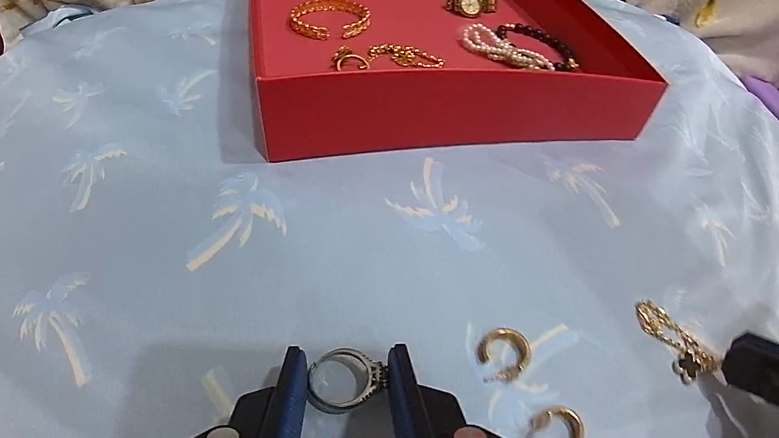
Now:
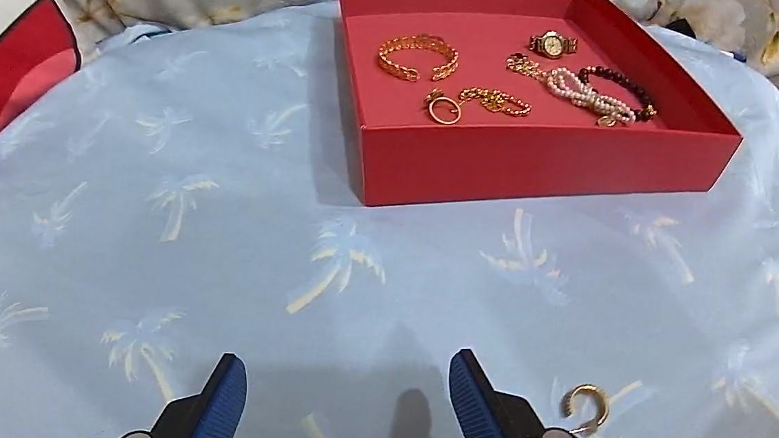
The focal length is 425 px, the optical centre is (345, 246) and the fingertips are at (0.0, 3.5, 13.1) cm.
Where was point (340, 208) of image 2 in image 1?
[244, 166]
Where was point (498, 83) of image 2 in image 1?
[410, 40]
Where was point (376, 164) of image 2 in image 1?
[276, 116]
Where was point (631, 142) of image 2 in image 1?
[549, 87]
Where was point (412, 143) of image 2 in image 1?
[311, 92]
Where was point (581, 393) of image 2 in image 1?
[498, 338]
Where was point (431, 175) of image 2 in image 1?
[332, 125]
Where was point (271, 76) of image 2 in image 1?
[185, 46]
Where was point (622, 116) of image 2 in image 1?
[541, 68]
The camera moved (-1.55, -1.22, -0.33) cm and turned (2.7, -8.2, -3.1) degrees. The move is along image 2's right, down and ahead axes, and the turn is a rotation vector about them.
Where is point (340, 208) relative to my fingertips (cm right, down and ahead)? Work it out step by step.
Same point in image 1: (244, 166)
Lens distortion: too large to triangulate
Depth ≈ 20.7 cm
Right of the camera = (x - centre x) · depth / focal length = (340 - 345) · 20.7 / 425 = -0.2 cm
Down from the camera = (y - centre y) · depth / focal length = (208 - 246) · 20.7 / 425 = -1.9 cm
From the fingertips = (right, down, depth) - fingertips = (-0.2, -1.9, 20.7) - (0.0, 3.5, 13.1) = (-0.2, -5.4, 7.6) cm
Would the fingertips close on that exact spot? no
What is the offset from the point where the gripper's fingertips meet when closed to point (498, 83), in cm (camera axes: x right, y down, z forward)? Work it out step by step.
Same point in image 1: (410, 40)
Lens distortion: too large to triangulate
Depth ≈ 27.5 cm
Right of the camera ≈ 11.0 cm
Down from the camera ≈ -11.8 cm
From the fingertips = (right, down, depth) - fingertips = (11.0, -11.8, 27.5) - (0.0, 3.5, 13.1) = (11.0, -15.3, 14.4) cm
Would the fingertips close on that exact spot? no
